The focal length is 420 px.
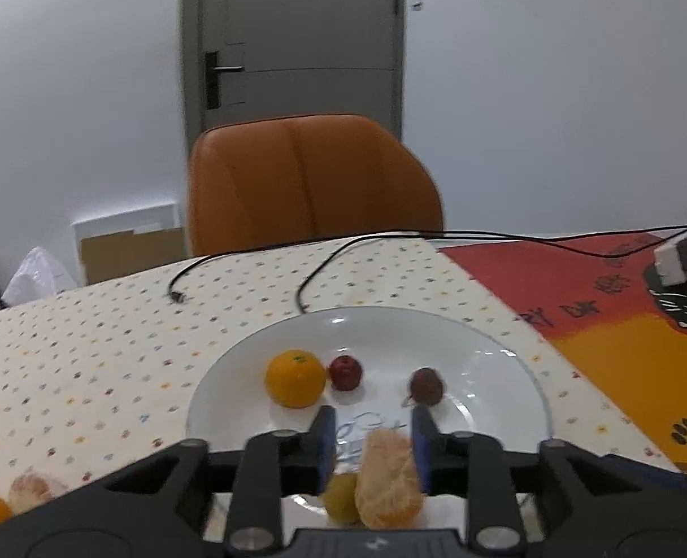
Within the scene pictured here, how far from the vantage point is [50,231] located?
143.8 centimetres

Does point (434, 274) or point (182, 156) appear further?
point (182, 156)

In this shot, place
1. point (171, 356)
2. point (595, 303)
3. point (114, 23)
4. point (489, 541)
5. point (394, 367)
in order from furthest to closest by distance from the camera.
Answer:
point (114, 23)
point (595, 303)
point (171, 356)
point (394, 367)
point (489, 541)

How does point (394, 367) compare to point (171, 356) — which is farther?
point (171, 356)

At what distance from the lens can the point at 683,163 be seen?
23.00 inches

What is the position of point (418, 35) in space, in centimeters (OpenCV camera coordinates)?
(27.7, -97.6, 145.0)

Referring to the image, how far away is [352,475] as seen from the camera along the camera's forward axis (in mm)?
196

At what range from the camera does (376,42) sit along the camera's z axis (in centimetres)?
155.5

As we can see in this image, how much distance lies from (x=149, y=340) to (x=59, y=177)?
4.877ft

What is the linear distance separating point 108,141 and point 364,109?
3.442 ft

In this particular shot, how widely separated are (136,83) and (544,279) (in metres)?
1.56

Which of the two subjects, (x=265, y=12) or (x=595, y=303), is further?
(x=265, y=12)

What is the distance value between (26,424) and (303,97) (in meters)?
1.57

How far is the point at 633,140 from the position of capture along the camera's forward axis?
69.4cm

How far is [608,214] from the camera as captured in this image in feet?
2.65

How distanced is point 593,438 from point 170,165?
1.65 metres

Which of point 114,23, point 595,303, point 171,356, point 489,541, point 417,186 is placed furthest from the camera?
point 114,23

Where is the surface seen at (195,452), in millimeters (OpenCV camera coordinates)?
(-35, 39, 88)

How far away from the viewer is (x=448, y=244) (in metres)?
0.56

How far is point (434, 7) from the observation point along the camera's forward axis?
1.30 metres

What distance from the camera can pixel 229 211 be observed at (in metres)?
0.58

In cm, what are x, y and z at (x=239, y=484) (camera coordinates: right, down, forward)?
(-2.1, 4.0, 7.4)

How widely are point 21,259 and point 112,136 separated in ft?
2.19
